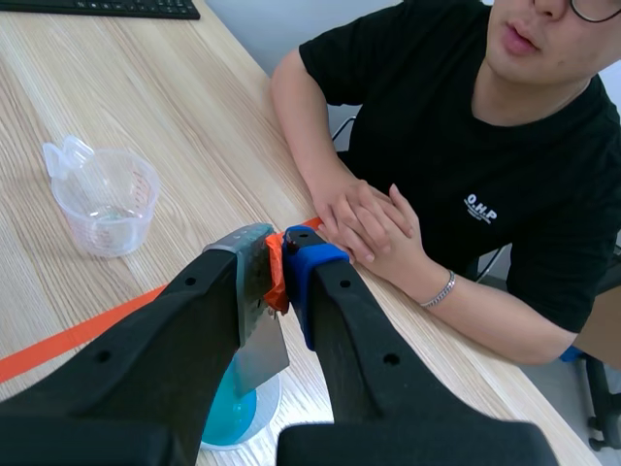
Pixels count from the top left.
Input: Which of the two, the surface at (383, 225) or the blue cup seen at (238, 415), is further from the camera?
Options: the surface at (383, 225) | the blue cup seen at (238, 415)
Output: the surface at (383, 225)
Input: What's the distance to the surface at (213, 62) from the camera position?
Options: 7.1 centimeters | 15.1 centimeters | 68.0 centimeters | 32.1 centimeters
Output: 68.0 centimeters
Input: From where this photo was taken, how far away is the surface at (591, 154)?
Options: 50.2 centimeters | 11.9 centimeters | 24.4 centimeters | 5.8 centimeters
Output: 50.2 centimeters
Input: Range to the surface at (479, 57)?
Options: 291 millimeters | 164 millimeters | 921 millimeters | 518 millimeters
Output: 518 millimeters
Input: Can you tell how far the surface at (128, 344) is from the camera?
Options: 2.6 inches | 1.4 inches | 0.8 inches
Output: 2.6 inches
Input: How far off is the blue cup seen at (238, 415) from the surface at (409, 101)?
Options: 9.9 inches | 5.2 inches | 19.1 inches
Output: 19.1 inches
